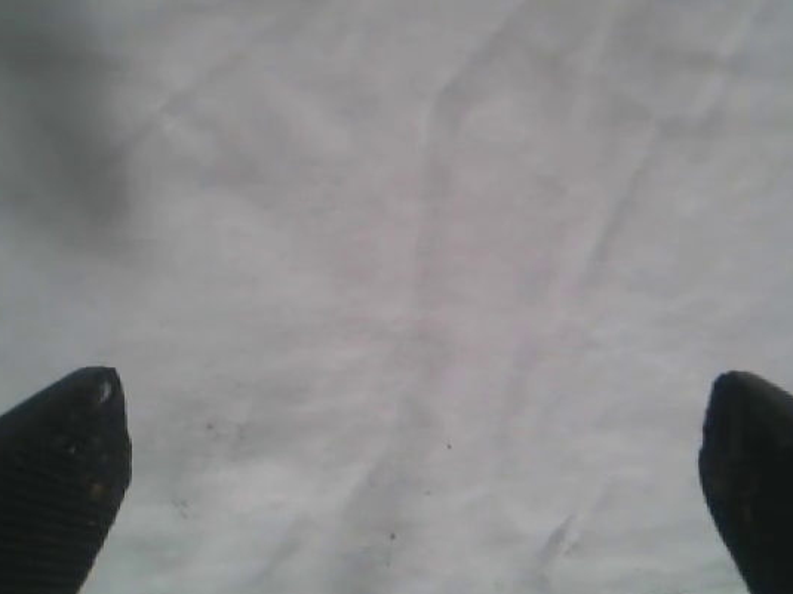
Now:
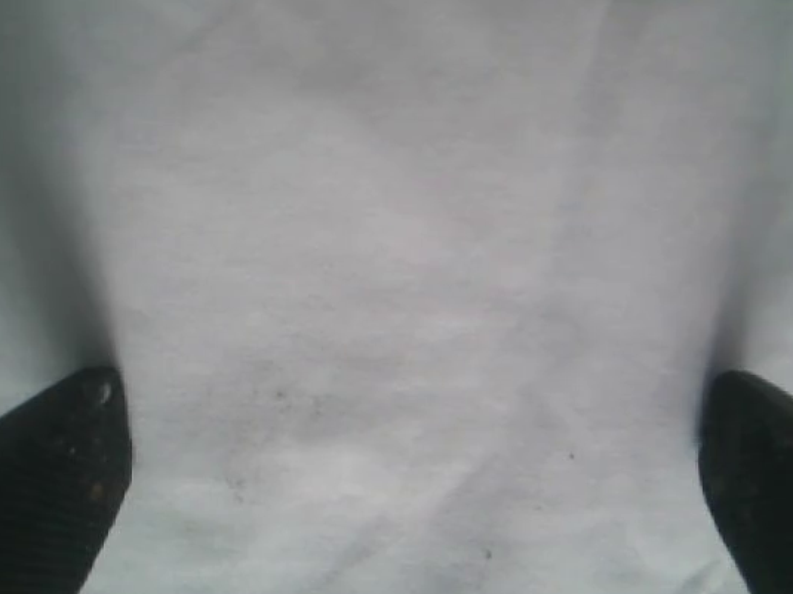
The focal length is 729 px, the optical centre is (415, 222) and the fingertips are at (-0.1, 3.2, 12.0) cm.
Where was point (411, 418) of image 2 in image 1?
[318, 432]
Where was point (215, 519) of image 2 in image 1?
[165, 535]
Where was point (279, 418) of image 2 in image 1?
[211, 445]
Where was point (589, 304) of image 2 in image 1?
[448, 326]
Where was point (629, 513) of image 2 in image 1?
[500, 487]
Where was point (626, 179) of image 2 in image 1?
[463, 228]
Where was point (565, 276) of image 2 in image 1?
[427, 306]
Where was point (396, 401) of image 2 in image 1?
[305, 419]
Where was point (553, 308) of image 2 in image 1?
[421, 332]
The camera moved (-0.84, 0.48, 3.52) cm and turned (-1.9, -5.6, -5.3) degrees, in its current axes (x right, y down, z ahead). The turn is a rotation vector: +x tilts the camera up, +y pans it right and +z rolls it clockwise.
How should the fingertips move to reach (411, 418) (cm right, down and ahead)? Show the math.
Same point in image 1: (318, 432)
Lens distortion: small
Corrected for the turn = (318, 432) rotated by (1.9, 5.6, 5.3) degrees = (373, 398)
Disparity in x = 373 - 411 = -38 px
Pixels from centre = 373 - 415 = -42 px
Depth = (focal length * move right - pixels from centre * move ahead) / disparity = (729 * (-0.84) - (-42) * 3.52) / (-38) = (-612.36 - (-147.84)) / (-38) = -464.52 / (-38) = 12.2 cm
Right of the camera = (x - centre x) * depth / focal length = (411 - 415) * 12.2 / 729 = -0.1 cm
Down from the camera = (y - centre y) * depth / focal length = (418 - 222) * 12.2 / 729 = 3.3 cm
From the fingertips = (right, down, depth) - fingertips = (-0.1, 3.3, 12.2) - (-0.1, 3.2, 12.0) = (0.0, 0.1, 0.2) cm
Would the fingertips close on that exact spot? yes
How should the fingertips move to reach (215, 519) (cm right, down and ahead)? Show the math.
Same point in image 1: (165, 535)
Lens distortion: small
Corrected for the turn = (165, 535) rotated by (1.9, 5.6, 5.3) degrees = (220, 478)
Disparity in y = 478 - 519 = -41 px
Pixels from centre = 478 - 222 = 256 px
Depth = (focal length * move down - pixels from centre * move ahead) / disparity = (729 * 0.48 - 256 * 3.52) / (-41) = (349.92 - 901.12) / (-41) = -551.2 / (-41) = 13.4 cm
Right of the camera = (x - centre x) * depth / focal length = (215 - 415) * 13.4 / 729 = -3.7 cm
Down from the camera = (y - centre y) * depth / focal length = (519 - 222) * 13.4 / 729 = 5.5 cm
From the fingertips = (right, down, depth) - fingertips = (-3.7, 5.5, 13.4) - (-0.1, 3.2, 12.0) = (-3.6, 2.3, 1.4) cm
Would the fingertips close on that exact spot? no
